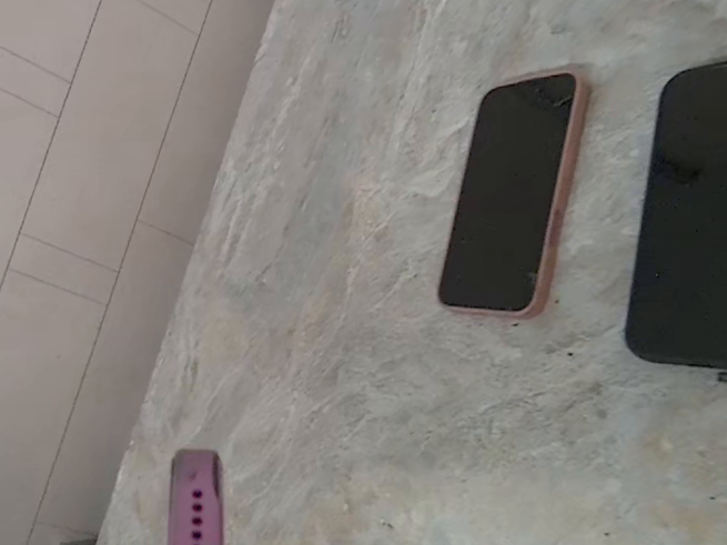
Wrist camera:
Input: Measured from the camera, is point [428, 289] farther than point [191, 480]?
Output: yes
Input: Measured from the camera, is point [71, 376] farther than point [603, 298]?
Output: yes
Input: Measured from the camera, is point [528, 463] farther than point [215, 14]?
Output: no
Input: Report the depth value at point [218, 68]. No need to be exact.
Output: The distance from the camera to point [218, 68] is 85 cm.
Input: How far is point [71, 376] to point [428, 289]? No need to be exact.
Output: Taking depth into account, point [71, 376] and point [428, 289] are 43 cm apart.
Input: Find the real distance, not the image one, between point [215, 14] and point [191, 480]. No need to be exact.
Output: The straight-line distance between point [215, 14] and point [191, 480] is 81 cm.
